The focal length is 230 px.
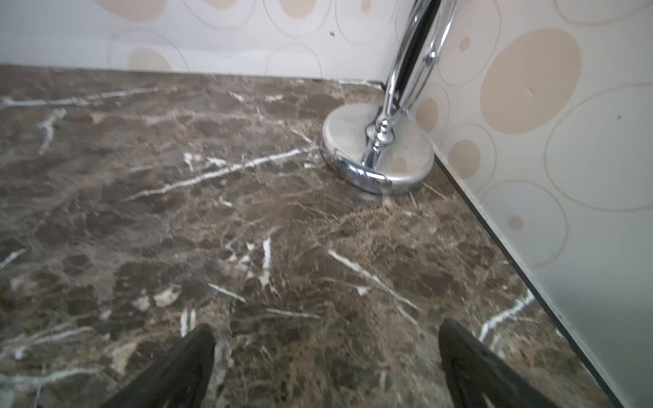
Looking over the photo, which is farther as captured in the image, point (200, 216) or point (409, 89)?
point (409, 89)

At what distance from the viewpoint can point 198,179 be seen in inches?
8.86

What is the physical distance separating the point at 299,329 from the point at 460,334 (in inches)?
4.46

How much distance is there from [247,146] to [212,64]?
0.21 m

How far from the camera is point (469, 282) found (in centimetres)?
20.7

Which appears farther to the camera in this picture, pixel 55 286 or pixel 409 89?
pixel 409 89

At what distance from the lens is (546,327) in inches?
7.62

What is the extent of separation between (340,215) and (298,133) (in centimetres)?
12.6

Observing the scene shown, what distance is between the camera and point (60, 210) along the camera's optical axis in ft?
0.60

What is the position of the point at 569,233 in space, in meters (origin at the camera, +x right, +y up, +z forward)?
(0.262, -0.031, 0.244)

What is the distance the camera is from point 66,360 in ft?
0.44

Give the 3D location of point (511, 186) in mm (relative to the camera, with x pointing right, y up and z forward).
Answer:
(241, 20, 296)

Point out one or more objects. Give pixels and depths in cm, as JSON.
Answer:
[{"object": "chrome hook stand", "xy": [377, 155], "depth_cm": 26.3}]

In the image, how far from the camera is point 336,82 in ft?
1.30

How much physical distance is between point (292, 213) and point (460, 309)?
165 mm

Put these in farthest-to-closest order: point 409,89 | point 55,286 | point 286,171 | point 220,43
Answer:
point 409,89 → point 220,43 → point 286,171 → point 55,286

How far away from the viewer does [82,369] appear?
132mm

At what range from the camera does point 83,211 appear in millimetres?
186
